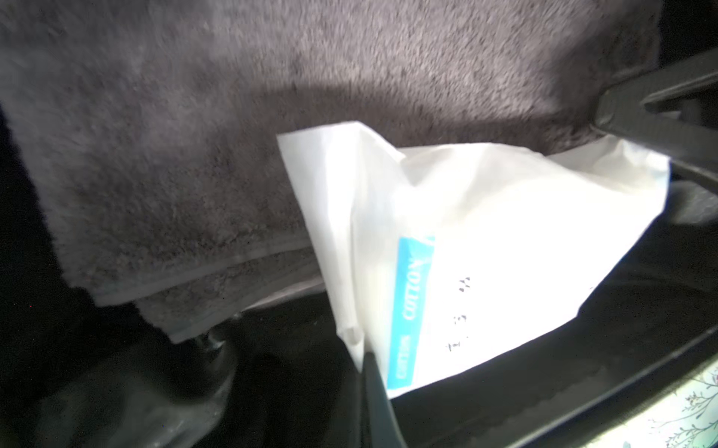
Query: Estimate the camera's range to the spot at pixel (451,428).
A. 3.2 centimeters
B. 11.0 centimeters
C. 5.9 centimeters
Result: B
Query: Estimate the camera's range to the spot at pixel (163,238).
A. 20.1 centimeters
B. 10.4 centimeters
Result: B
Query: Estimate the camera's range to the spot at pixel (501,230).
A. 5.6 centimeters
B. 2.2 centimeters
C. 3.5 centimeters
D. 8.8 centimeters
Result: D
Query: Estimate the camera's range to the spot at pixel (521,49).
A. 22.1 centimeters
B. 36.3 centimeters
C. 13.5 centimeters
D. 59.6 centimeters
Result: C
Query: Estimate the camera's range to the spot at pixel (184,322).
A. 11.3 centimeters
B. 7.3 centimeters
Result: A
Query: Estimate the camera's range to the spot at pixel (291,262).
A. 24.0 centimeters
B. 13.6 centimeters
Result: B
